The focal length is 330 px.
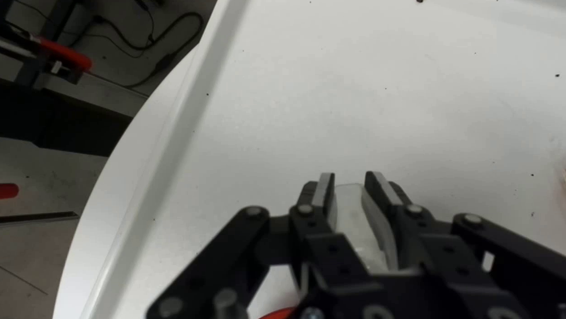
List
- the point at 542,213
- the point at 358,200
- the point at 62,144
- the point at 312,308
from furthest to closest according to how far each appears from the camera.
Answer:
the point at 62,144
the point at 542,213
the point at 358,200
the point at 312,308

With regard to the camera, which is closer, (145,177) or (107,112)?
(145,177)

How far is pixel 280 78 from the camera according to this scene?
1.062 ft

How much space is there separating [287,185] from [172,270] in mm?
143

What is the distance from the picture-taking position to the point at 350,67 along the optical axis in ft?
1.014

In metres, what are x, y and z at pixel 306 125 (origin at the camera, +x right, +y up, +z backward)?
(0.022, 0.032, -0.314)

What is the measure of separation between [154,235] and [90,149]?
1.064 ft

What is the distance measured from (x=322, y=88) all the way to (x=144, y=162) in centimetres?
20.2

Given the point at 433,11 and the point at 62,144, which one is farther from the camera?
the point at 62,144

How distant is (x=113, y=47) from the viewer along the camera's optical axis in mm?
1346

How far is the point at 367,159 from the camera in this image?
0.976ft

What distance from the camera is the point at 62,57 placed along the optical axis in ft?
1.371

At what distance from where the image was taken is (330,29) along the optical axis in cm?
31.7

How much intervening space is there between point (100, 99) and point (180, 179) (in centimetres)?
117.8

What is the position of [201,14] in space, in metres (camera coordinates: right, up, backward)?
(-0.308, 0.549, -1.268)

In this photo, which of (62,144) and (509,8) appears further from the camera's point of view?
(62,144)

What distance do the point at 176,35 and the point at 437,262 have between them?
1375 mm

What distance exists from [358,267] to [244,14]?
310mm

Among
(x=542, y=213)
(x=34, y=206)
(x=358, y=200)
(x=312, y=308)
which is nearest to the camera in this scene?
(x=312, y=308)

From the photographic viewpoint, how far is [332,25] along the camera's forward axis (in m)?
0.317

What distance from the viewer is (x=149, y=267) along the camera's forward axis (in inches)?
13.24

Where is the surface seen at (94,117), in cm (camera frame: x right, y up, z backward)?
(-31.7, 7.0, -56.4)

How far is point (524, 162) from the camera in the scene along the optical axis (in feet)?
0.881
